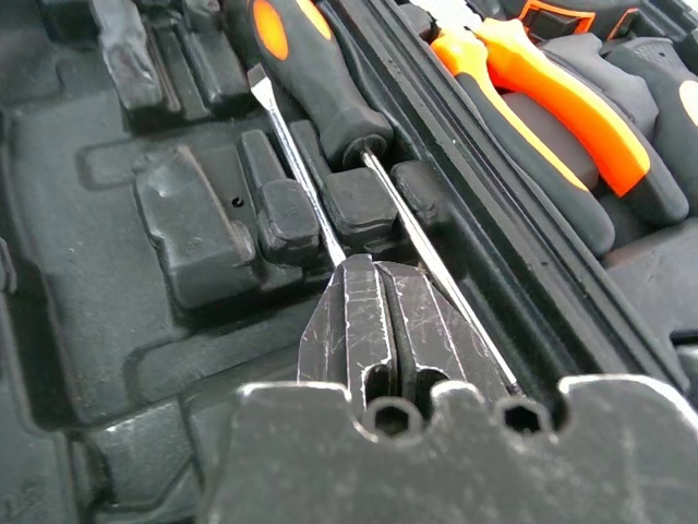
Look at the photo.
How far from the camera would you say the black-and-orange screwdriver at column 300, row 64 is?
0.147 m
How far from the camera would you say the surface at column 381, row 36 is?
0.157 m
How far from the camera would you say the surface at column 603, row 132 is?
0.149 m
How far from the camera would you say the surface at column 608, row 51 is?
0.184 m
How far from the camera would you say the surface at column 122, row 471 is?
0.087 m
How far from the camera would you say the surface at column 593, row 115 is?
0.151 m
